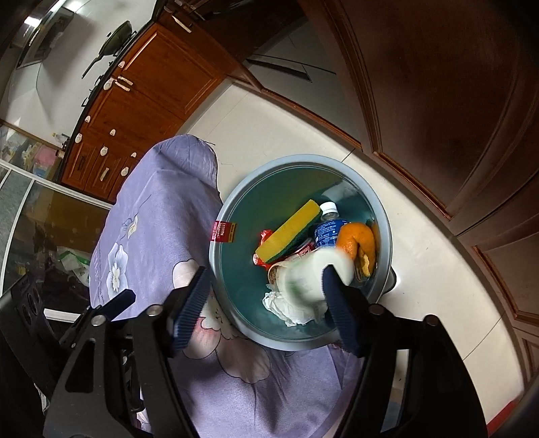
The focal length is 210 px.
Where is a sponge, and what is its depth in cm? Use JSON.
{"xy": [289, 235], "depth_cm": 29.4}
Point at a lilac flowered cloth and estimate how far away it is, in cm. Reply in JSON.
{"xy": [238, 388], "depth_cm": 15.2}
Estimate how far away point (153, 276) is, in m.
0.262
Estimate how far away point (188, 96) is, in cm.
112.5
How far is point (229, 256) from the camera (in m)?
0.304
